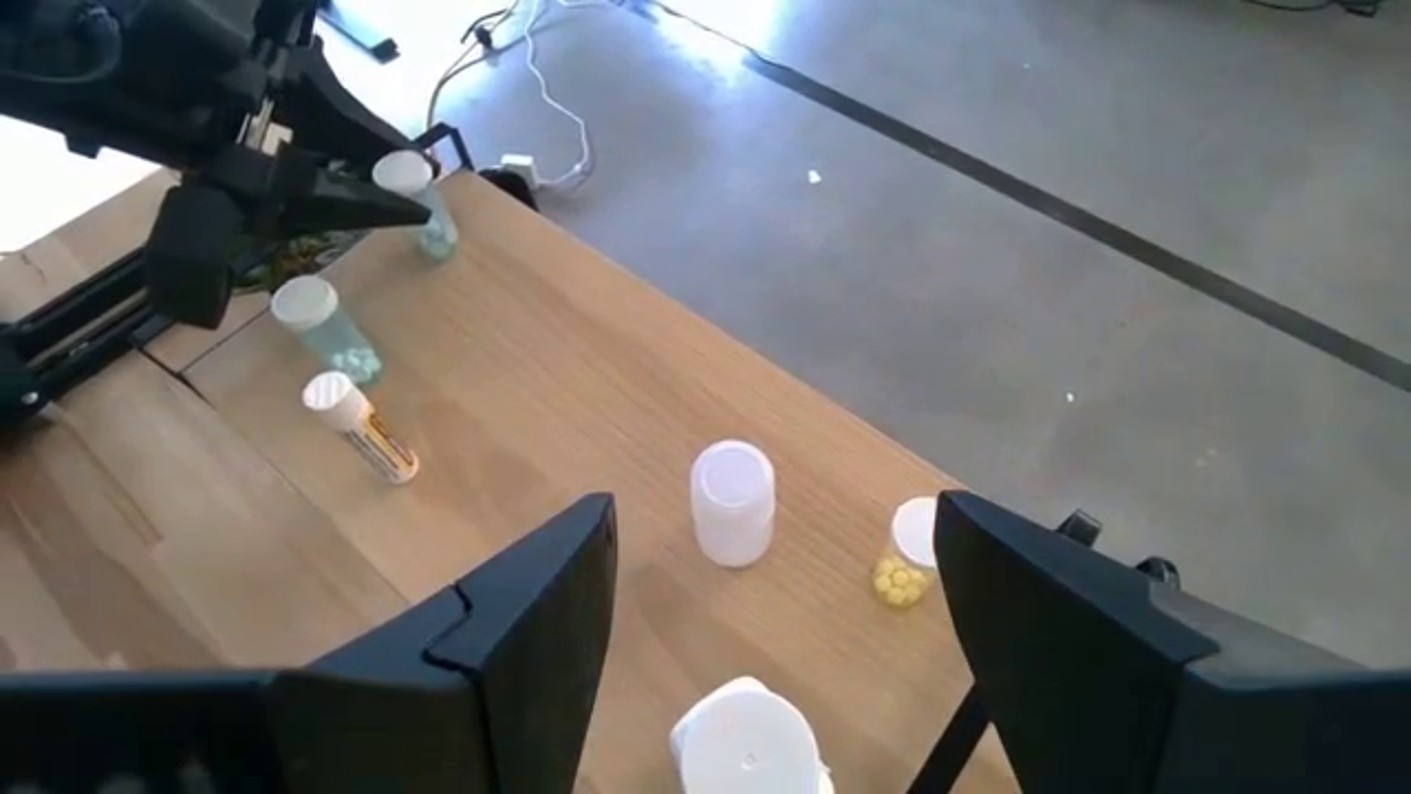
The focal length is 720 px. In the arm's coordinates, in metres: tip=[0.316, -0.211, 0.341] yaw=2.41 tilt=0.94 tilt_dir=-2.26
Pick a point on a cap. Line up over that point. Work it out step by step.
Cap: at (305, 298)
Spot straight below the gripper: (781, 688)
Error right in the picture ≈ -0.206 m
Error up in the picture ≈ 0.168 m
Picture right, in the arm's axes = (cos(yaw), sin(yaw)) = (cos(2.41), sin(2.41)) = (-0.744, 0.668)
Picture up, in the arm's axes = (-sin(yaw), cos(yaw)) = (-0.668, -0.744)
Move = error right × picture right + error up × picture up = -0.206 × (-0.744, 0.668) + 0.168 × (-0.668, -0.744) = (0.041, -0.263) m
New position = tip + move = (0.316, -0.211) + (0.041, -0.263) = (0.357, -0.474) m
Distance to move = √(0.041² + (-0.263)²) = 0.266 m
Already lined up (within 0.02 m)? 0.266 ≥ 0.02, so no
